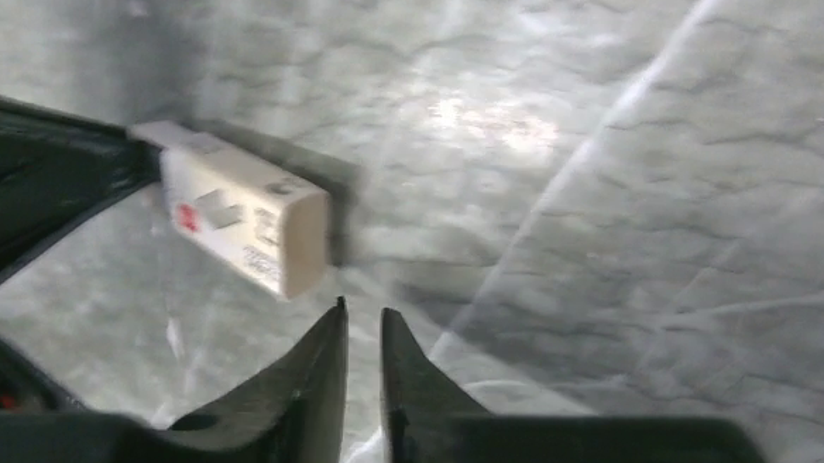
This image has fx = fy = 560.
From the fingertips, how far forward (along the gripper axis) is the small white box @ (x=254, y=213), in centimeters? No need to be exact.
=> About 2 cm along the axis.
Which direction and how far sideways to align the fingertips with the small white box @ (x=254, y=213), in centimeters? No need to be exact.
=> 3 cm to the left.
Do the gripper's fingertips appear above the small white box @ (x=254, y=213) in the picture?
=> No.
